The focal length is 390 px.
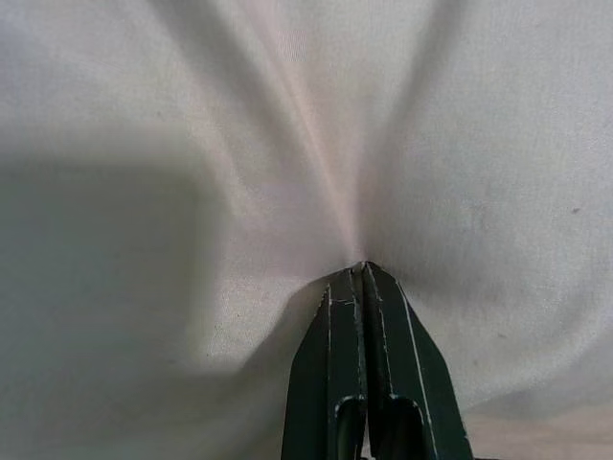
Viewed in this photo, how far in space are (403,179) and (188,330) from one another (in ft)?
0.200

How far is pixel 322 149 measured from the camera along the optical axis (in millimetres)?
86

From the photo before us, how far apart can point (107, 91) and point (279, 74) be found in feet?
0.109

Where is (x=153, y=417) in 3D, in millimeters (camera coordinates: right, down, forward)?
(-38, 45, 93)

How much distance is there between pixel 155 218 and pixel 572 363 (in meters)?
0.108

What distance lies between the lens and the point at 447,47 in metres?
0.083

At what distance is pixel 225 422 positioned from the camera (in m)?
0.097

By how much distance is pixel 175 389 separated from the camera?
0.305 feet

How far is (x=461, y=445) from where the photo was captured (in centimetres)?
6.0

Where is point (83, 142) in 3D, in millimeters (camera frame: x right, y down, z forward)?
(-43, -16, 72)

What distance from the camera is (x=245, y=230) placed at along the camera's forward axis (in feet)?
0.291

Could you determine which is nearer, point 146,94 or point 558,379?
point 146,94

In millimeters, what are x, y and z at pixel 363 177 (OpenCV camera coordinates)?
(12, -12, 91)

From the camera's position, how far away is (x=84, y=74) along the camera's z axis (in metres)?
0.071

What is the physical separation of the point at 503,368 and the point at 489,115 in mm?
61

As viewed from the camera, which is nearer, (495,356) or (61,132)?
(61,132)

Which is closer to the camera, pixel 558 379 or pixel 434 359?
pixel 434 359

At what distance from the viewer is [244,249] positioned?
90 millimetres

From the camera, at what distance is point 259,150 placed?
8.2 cm

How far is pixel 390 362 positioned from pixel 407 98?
0.188 feet

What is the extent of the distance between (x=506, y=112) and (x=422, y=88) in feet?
0.062
